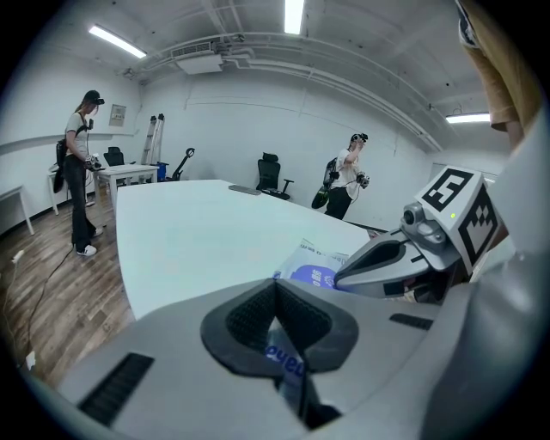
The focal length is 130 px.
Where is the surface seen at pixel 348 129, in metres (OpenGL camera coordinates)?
(1.652, 1.972, -2.321)

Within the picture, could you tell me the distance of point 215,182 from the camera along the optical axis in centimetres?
72.4

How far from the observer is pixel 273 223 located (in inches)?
13.81

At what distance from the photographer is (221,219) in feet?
0.992

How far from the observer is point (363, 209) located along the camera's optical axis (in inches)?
116.46

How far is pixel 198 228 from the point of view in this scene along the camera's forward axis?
0.797ft

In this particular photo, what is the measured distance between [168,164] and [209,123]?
1261 mm

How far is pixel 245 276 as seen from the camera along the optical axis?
0.163 meters

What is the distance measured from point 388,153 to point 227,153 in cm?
387.3

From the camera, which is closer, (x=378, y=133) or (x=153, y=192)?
(x=153, y=192)

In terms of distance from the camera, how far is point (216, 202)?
1.332 ft

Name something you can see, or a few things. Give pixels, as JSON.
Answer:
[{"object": "pack", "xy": [320, 257]}]

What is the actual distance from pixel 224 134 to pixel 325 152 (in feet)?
7.256

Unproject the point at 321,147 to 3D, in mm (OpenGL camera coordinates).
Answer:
(1031, 1525, -2507)

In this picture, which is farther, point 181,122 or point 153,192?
point 181,122

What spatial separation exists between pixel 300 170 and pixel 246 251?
2.790 metres

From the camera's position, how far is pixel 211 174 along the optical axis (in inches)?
108.02

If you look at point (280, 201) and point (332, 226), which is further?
point (280, 201)
